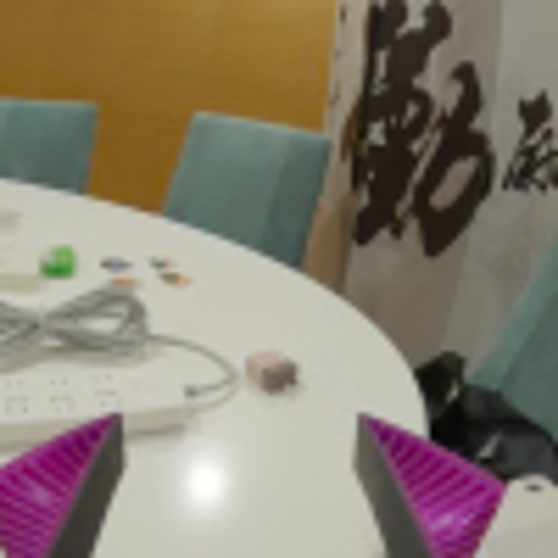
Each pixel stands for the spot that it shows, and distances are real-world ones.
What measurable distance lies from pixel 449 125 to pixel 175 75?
1740 mm

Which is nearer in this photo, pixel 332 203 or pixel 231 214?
pixel 231 214

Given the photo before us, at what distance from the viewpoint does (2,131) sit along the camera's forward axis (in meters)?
1.57

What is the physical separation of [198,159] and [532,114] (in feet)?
3.34

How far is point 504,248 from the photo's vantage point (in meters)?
1.39

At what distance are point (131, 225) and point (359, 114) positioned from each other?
760 millimetres

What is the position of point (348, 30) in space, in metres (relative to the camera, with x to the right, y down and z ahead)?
(0.239, -0.800, 1.434)

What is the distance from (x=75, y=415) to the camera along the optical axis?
37.2cm

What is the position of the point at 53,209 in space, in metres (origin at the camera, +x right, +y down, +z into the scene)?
(-0.514, -0.153, 1.024)

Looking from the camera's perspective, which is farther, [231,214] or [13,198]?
[231,214]

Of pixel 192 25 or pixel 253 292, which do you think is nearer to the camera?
pixel 253 292

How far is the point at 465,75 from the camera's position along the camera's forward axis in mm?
1318

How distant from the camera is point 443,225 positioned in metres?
1.51

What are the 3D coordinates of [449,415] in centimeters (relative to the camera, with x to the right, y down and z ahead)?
(26.9, 21.8, 71.7)

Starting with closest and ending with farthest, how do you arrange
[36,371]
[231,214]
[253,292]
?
[36,371]
[253,292]
[231,214]

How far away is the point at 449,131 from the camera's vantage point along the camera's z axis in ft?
4.55

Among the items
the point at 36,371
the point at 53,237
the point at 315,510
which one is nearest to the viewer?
the point at 315,510

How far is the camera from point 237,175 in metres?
1.37

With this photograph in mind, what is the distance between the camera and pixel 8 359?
465mm

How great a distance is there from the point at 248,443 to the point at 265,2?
8.163 ft

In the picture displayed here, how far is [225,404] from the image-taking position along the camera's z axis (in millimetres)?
480

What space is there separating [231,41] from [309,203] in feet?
5.25

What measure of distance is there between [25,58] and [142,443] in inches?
118.03
